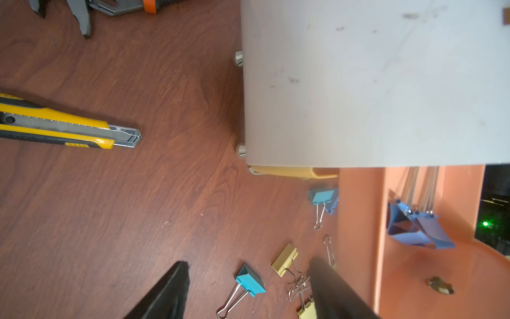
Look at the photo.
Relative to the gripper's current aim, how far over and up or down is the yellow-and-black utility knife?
left by 18.9cm / up by 3.9cm

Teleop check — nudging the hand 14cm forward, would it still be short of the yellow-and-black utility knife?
no

